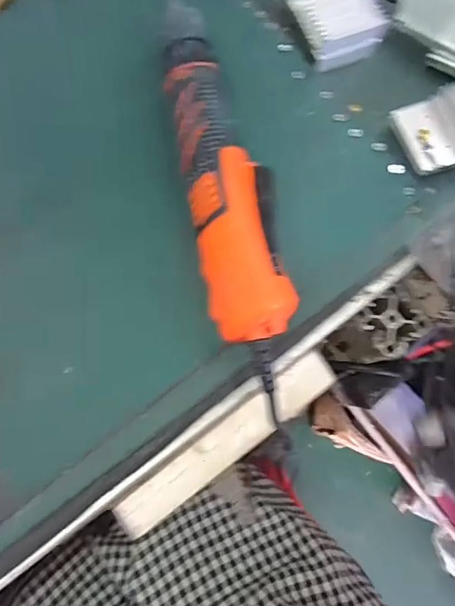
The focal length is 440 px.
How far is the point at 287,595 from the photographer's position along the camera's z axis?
378 millimetres

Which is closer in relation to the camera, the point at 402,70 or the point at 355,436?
the point at 402,70

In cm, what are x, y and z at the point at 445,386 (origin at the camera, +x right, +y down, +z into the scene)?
(23.0, 8.8, 47.6)

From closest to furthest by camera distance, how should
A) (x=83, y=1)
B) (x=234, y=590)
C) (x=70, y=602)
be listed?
1. (x=83, y=1)
2. (x=234, y=590)
3. (x=70, y=602)

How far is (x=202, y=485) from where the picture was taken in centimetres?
30.6

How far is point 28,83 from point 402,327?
1.042 ft

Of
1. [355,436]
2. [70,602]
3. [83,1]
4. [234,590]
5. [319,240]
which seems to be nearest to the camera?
[319,240]

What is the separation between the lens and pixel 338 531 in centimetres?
98.6

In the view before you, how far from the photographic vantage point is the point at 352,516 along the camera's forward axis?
3.252 ft

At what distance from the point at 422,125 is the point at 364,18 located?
8.6cm

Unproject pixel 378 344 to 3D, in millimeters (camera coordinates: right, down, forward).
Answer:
(104, 29, 311)

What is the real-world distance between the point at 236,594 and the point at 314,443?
68.5 cm

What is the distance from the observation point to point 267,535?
1.370 feet

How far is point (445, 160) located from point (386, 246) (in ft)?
0.225

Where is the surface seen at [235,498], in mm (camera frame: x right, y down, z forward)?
(8, 187, 430)

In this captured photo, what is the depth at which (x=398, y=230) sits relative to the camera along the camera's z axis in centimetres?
29.3

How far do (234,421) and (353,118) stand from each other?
230mm

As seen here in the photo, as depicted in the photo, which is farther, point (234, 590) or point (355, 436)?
point (355, 436)

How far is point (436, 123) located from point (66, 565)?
0.508m

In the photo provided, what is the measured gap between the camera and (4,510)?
0.250 metres

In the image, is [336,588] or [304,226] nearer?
[304,226]

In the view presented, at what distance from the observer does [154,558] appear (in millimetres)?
400

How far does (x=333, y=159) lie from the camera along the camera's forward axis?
30.4 cm
